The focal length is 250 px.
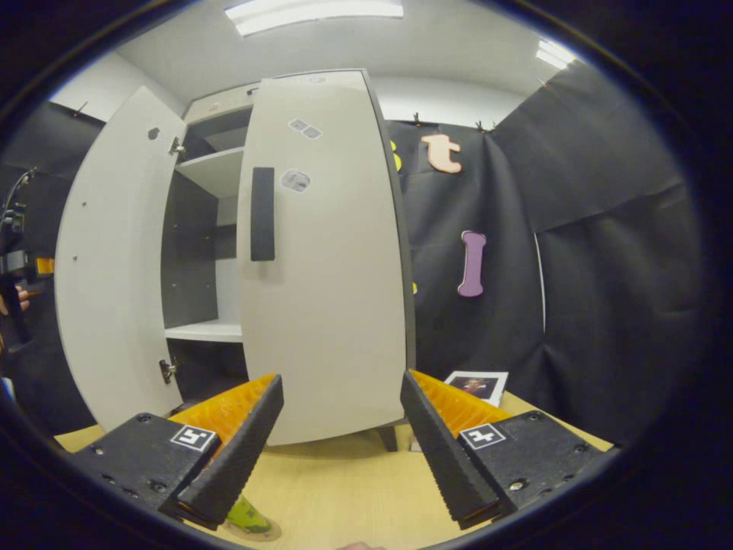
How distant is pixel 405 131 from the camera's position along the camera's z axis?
1.041 m

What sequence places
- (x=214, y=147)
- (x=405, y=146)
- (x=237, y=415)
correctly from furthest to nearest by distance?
(x=405, y=146)
(x=214, y=147)
(x=237, y=415)

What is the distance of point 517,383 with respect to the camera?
88.8 centimetres

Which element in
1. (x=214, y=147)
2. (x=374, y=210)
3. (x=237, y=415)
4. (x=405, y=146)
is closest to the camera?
(x=237, y=415)

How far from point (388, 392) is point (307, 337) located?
6.79 inches

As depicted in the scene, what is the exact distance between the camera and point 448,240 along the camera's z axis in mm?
941

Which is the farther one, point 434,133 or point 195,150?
point 434,133

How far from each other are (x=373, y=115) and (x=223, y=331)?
0.602m

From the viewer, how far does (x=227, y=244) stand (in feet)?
2.171

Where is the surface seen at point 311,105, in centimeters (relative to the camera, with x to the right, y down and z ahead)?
(-8.8, -36.3, 34.4)

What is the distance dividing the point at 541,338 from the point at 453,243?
654mm

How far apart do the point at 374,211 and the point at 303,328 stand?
0.227 metres

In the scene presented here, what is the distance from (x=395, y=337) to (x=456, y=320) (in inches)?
25.62

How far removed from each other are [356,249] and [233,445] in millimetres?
317

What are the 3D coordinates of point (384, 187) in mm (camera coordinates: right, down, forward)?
(33, -167, 388)

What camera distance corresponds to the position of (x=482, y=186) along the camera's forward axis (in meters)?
0.973

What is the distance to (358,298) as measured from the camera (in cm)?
34.6

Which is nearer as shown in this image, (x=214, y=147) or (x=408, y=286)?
(x=408, y=286)

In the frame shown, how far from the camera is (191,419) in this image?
6.8 cm

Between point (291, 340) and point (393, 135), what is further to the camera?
point (393, 135)

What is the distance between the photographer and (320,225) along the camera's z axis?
1.085 feet

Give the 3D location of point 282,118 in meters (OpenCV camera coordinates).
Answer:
(-0.130, -0.303, 0.316)

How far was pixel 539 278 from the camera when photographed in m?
0.894
